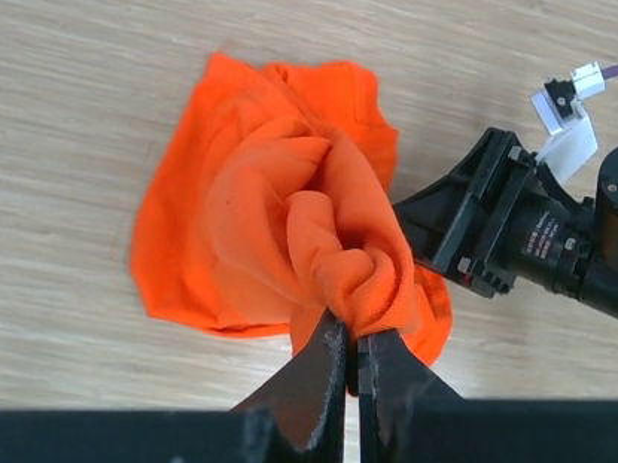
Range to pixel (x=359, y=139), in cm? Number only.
49.2
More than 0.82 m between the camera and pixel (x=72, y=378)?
No
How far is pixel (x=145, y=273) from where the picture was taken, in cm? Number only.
46.1
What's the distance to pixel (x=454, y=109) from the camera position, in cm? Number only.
51.2
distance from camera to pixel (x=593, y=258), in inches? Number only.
13.0
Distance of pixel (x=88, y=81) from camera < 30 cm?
No
